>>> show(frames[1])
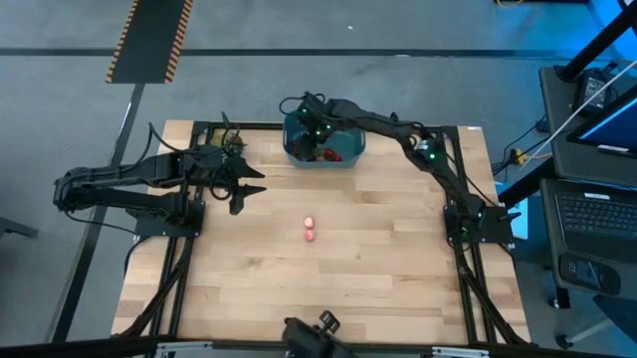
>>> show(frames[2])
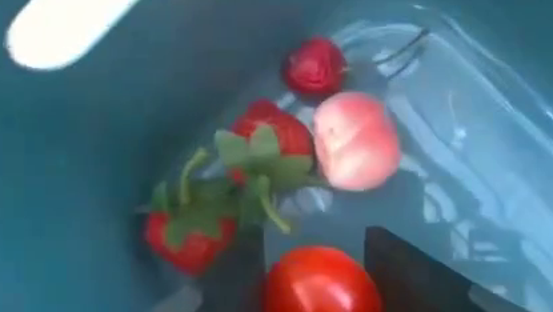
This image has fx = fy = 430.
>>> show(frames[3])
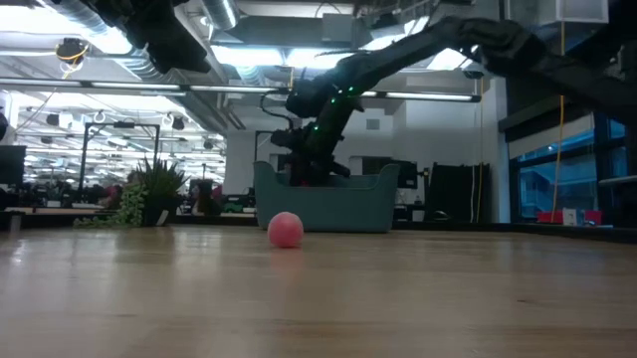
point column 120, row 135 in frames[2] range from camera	13.6 cm.
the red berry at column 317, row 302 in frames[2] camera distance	8.7 cm.
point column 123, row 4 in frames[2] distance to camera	10.4 cm.
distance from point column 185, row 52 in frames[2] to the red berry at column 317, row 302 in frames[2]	8.1 cm.
